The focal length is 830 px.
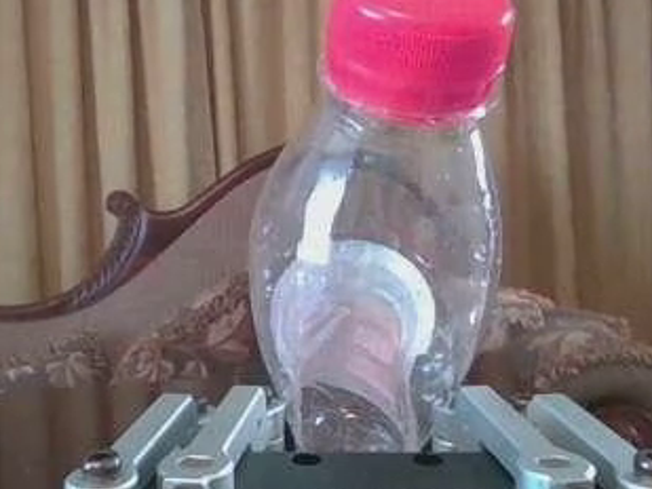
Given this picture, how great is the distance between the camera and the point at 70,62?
7.979ft

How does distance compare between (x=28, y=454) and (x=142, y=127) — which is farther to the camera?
(x=142, y=127)

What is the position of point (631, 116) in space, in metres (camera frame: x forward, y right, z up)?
(2.729, 1.013, 0.425)

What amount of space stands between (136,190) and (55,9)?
59.5 cm

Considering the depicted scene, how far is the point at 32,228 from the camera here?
8.070 ft

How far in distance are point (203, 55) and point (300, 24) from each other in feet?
1.059

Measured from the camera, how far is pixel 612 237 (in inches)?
109.11

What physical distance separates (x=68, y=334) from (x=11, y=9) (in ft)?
3.522

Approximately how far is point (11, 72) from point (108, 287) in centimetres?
84.9

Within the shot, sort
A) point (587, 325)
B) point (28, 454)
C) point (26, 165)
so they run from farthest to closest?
point (26, 165) → point (587, 325) → point (28, 454)

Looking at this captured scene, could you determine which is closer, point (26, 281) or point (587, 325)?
point (587, 325)

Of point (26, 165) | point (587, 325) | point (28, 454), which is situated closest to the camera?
point (28, 454)

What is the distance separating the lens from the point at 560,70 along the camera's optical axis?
262.2 centimetres

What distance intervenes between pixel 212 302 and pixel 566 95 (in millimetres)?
1471

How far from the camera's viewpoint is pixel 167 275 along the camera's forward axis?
1.981 meters

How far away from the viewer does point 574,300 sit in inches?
103.76

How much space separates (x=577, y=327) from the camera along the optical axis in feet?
4.479

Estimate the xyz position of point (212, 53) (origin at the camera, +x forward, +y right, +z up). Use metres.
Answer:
(2.503, -0.351, 0.589)

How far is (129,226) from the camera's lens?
200.7 centimetres

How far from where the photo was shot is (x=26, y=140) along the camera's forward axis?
243.5 centimetres

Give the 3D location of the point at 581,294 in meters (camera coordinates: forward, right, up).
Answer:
(2.692, 0.822, -0.157)

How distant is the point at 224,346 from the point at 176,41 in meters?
1.096
